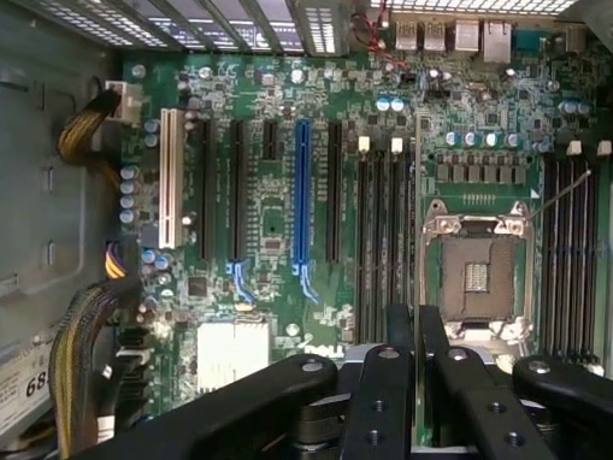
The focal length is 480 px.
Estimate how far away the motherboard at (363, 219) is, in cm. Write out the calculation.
Actual size ≈ 27.5 cm
Endpoints: (125, 235), (545, 208)
Size in pixels = √((545 − 125)² + (235 − 208)²) = 421 px
Distance from the camera = focal length × actual size ÷ size in pixels = 480 × 27.5 ÷ 421 = 31.4 cm
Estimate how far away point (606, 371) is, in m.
0.316
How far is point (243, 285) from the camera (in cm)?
30.7
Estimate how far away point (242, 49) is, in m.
0.299
